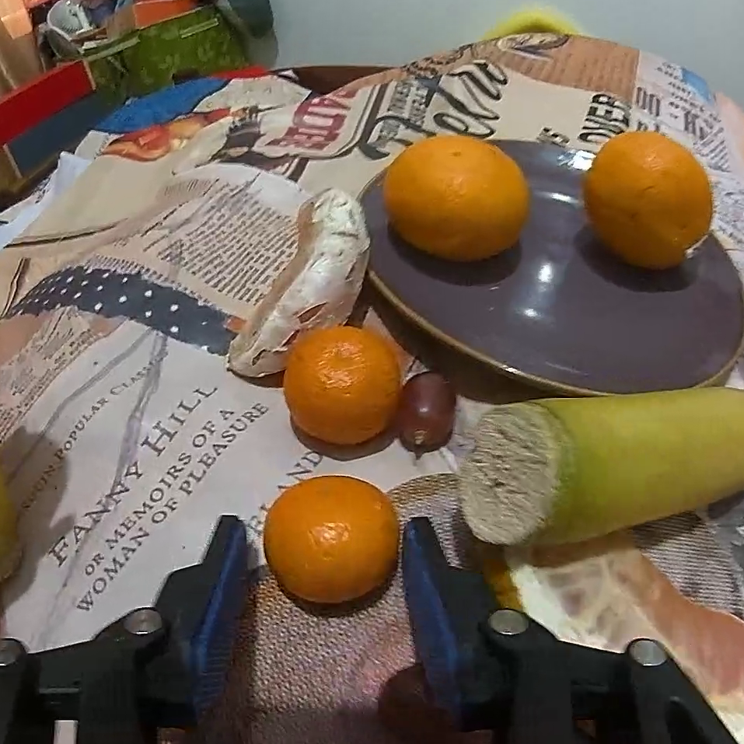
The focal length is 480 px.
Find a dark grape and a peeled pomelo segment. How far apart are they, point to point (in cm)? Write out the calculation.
Dark grape: pixel (426, 402), depth ≈ 14.6 cm
Peeled pomelo segment: pixel (308, 293), depth ≈ 15.6 cm
Offset across the image ≈ 5.2 cm
Depth offset = 15.6 − 14.6 = 1.0 cm
Total distance = √(offset across the image² + depth offset²) = √(5.2² + 1.0²) = 5.3 cm
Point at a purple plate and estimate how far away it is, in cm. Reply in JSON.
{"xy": [630, 336], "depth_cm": 16.6}
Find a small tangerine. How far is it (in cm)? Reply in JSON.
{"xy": [333, 539], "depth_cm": 10.6}
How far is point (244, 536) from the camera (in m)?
0.114
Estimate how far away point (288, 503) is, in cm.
11.4
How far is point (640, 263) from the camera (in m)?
0.178
